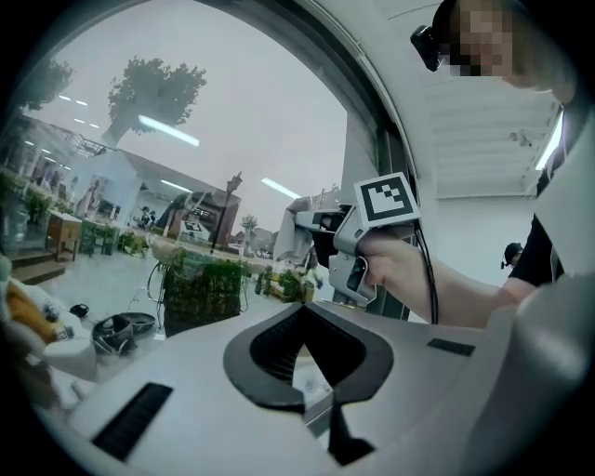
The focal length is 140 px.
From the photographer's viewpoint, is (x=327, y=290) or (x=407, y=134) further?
(x=407, y=134)

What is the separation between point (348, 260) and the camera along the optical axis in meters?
0.166

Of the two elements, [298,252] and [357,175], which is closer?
[298,252]

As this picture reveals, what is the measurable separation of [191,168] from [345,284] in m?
0.497

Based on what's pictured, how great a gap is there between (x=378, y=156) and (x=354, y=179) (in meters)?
0.484

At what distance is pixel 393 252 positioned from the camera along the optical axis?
14.7 centimetres

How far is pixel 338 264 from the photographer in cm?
17.3

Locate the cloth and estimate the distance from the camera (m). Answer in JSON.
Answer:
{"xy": [290, 232], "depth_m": 0.241}

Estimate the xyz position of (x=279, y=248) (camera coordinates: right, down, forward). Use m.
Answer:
(-0.032, 0.023, 0.234)

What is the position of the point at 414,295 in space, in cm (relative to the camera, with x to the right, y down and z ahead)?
(13.5, 7.1, 12.9)

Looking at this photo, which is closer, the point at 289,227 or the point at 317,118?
the point at 289,227

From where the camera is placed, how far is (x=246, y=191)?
459 millimetres

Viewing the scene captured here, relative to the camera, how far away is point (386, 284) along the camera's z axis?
0.498ft

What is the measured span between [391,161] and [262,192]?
43.45 inches

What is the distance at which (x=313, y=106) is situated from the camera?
0.616m

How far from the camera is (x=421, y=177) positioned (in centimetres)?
146.2

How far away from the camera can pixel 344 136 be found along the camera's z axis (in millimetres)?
794

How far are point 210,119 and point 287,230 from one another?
1.597ft
